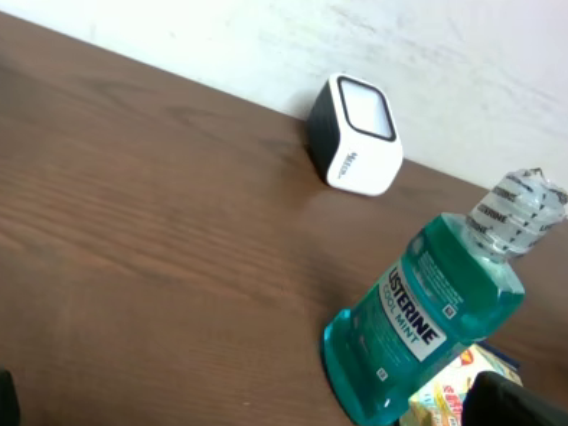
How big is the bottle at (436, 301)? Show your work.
Physical size ≈ 17.7 cm
Opposite edges: (339, 399), (553, 185)
Size in the image = sqrt((553 - 339)^2 + (399 - 185)^2) = 303 px
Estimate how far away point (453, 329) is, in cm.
24.1
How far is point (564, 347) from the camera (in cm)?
47.8
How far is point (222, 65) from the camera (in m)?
0.581
